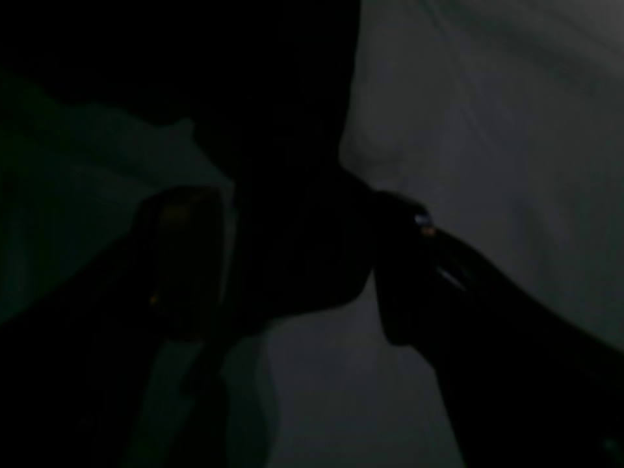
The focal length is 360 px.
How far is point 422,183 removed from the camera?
237 millimetres

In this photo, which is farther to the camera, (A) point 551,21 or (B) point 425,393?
(A) point 551,21

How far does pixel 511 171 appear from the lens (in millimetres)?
256

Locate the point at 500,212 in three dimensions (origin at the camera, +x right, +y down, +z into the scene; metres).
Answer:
(0.126, -0.014, 0.246)

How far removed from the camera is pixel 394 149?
23.7 centimetres

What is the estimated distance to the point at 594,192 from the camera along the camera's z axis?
269 millimetres

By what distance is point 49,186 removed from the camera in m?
0.18

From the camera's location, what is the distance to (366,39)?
0.25m

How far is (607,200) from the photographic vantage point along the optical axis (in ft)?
0.89

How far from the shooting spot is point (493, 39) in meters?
0.28

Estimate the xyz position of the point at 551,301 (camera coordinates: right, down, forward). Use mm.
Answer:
(157, 44, 241)

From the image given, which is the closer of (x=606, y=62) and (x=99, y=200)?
(x=99, y=200)

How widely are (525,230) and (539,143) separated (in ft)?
0.23

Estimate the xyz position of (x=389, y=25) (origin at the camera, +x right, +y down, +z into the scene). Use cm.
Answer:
(5.5, -14.9, 25.8)

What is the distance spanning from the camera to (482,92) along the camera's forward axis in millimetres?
265

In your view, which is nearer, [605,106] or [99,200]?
[99,200]

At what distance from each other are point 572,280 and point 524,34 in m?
0.19

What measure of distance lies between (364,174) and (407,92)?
0.07 metres

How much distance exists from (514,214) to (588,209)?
0.06 meters

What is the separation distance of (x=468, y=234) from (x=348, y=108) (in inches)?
4.49

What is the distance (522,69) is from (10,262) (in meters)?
0.36
